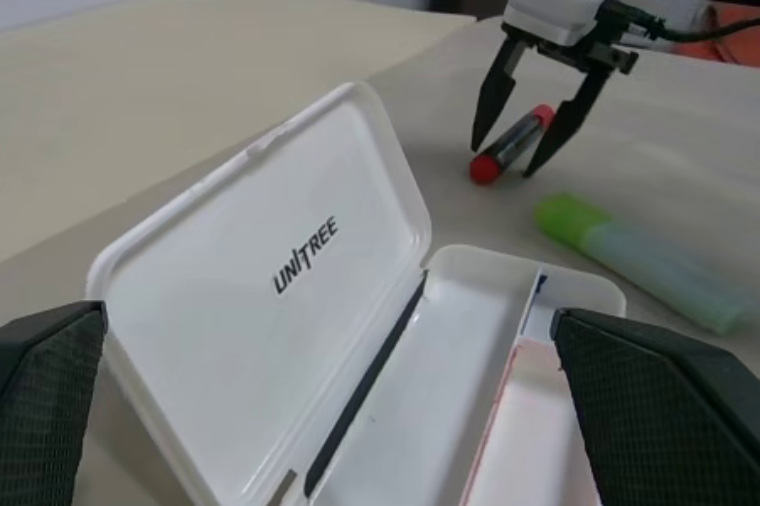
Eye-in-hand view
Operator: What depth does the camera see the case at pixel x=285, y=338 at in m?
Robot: ~0.205 metres.
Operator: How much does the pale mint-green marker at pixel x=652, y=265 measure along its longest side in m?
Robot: ~0.105 metres.
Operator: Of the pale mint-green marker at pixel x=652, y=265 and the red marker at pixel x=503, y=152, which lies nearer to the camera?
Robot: The pale mint-green marker.
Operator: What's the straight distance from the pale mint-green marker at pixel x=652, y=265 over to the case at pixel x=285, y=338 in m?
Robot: ~0.185 metres.
